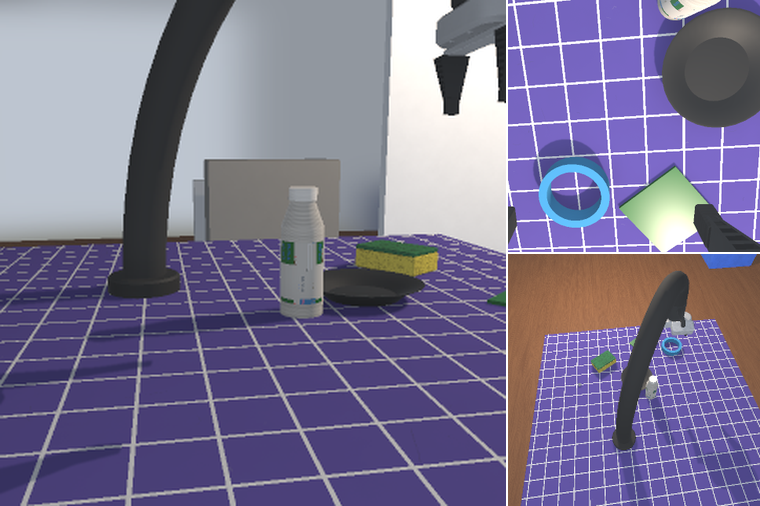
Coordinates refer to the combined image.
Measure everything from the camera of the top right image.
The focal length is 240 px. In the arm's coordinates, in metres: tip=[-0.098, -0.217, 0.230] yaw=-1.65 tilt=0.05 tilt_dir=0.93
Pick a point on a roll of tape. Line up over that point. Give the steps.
Roll of tape: pixel (573, 214)
Going straight down, the gripper lands at: (610, 114)
Offset right in the image ≈ -0.054 m
Offset up in the image ≈ -0.149 m
Image right, in the arm's axes = (cos(yaw), sin(yaw)) = (cos(-1.65), sin(-1.65)) = (-0.079, -0.997)
Image up, in the arm's axes = (-sin(yaw), cos(yaw)) = (0.997, -0.079)
Move = offset right * image right + offset up * image up = -0.054 * (-0.079, -0.997) + (-0.149) * (0.997, -0.079) = (-0.144, 0.066) m
New position = tip + move = (-0.098, -0.217) + (-0.144, 0.066) = (-0.242, -0.151) m
Length of the move = sqrt((-0.144)^2 + 0.066^2) = 0.158 m
Lined up to begin with (within 0.02 m)? 0.158 >= 0.02, so no
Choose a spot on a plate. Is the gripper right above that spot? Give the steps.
Plate: pixel (722, 68)
Going straight down, the gripper lands at: (610, 114)
Offset right in the image ≈ 0.143 m
Offset up in the image ≈ 0.060 m
Image right, in the arm's axes = (cos(yaw), sin(yaw)) = (cos(-1.65), sin(-1.65)) = (-0.079, -0.997)
Image up, in the arm's axes = (-sin(yaw), cos(yaw)) = (0.997, -0.079)
Move = offset right * image right + offset up * image up = 0.143 * (-0.079, -0.997) + 0.060 * (0.997, -0.079) = (0.049, -0.147) m
New position = tip + move = (-0.098, -0.217) + (0.049, -0.147) = (-0.049, -0.364) m
Length of the move = sqrt(0.049^2 + (-0.147)^2) = 0.155 m
Lined up (within 0.02 m)? 0.155 >= 0.02, so no
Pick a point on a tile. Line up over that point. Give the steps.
Tile: pixel (665, 209)
Going straight down, the gripper lands at: (610, 114)
Offset right in the image ≈ 0.081 m
Offset up in the image ≈ -0.144 m
Image right, in the arm's axes = (cos(yaw), sin(yaw)) = (cos(-1.65), sin(-1.65)) = (-0.079, -0.997)
Image up, in the arm's axes = (-sin(yaw), cos(yaw)) = (0.997, -0.079)
Move = offset right * image right + offset up * image up = 0.081 * (-0.079, -0.997) + (-0.144) * (0.997, -0.079) = (-0.150, -0.069) m
New position = tip + move = (-0.098, -0.217) + (-0.150, -0.069) = (-0.248, -0.286) m
Length of the move = sqrt((-0.150)^2 + (-0.069)^2) = 0.165 m
Lined up to begin with (within 0.02 m)? 0.165 >= 0.02, so no
